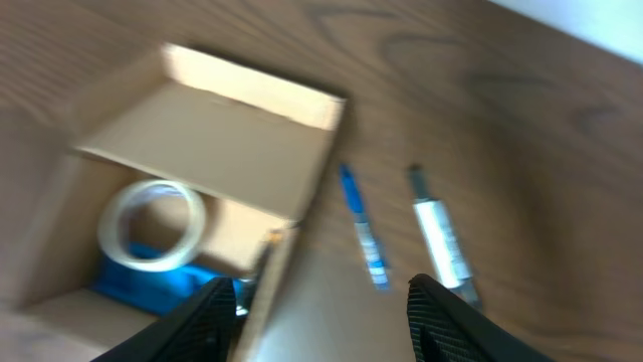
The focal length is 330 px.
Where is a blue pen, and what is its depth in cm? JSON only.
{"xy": [376, 264], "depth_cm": 35.4}
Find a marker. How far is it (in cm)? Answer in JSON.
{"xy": [449, 264], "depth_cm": 34.1}
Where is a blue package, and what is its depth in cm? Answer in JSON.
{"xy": [153, 291], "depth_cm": 32.1}
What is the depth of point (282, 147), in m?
0.322
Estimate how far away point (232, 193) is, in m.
0.266
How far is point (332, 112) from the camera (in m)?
0.345
